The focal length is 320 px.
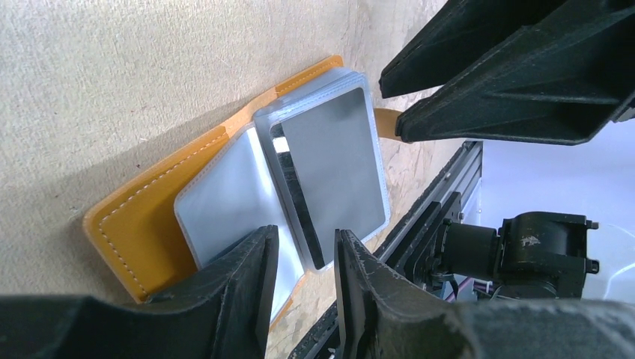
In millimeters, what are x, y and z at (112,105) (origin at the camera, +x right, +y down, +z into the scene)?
(-66, -24, 100)

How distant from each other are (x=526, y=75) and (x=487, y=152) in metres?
0.55

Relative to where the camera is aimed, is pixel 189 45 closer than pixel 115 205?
No

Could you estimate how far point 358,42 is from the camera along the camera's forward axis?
0.22 m

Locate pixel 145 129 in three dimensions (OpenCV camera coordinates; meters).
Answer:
(-0.060, -0.018, 0.109)

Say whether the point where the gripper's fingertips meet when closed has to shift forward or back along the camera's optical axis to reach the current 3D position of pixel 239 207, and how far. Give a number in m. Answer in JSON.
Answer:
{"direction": "back", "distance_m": 0.019}

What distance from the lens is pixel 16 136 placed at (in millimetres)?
82

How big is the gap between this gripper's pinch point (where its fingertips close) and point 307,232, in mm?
13

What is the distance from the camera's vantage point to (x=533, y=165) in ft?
1.89

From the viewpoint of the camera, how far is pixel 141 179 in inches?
4.10

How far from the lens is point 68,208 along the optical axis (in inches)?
3.67

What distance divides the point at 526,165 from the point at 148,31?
2.114ft

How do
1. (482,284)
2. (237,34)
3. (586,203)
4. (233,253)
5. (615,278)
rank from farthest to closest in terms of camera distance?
(586,203) → (482,284) → (615,278) → (237,34) → (233,253)

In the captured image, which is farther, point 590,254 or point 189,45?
point 590,254

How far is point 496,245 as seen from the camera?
34.9cm

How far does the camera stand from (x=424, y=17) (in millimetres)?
319

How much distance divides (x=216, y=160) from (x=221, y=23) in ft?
0.19

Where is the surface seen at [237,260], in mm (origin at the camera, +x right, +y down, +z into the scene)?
(-26, 24, 99)

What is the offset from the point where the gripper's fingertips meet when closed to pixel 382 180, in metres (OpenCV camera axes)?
(0.043, -0.025, 0.039)

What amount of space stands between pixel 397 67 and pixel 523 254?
0.27 metres

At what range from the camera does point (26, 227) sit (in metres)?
0.09

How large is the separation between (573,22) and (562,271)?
27.5cm

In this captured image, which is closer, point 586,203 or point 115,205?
point 115,205

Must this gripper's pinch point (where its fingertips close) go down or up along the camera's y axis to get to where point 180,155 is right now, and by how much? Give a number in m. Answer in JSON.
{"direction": "up", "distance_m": 0.034}

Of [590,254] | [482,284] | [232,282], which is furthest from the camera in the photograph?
[482,284]

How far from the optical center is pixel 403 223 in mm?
327

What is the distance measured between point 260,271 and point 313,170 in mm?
56
